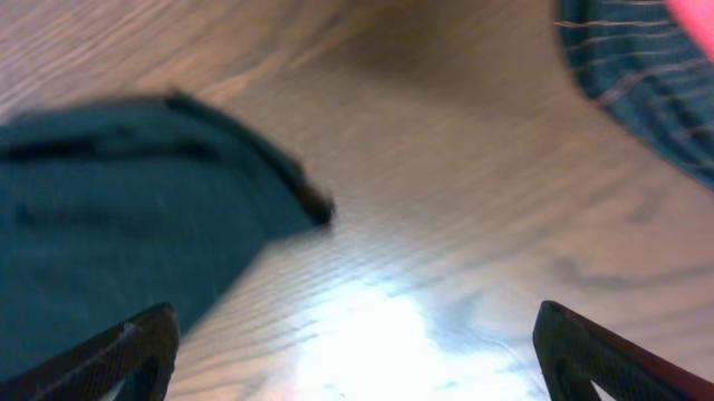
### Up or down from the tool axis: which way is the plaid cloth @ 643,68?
up

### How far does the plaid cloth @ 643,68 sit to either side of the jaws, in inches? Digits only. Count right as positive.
+6.1

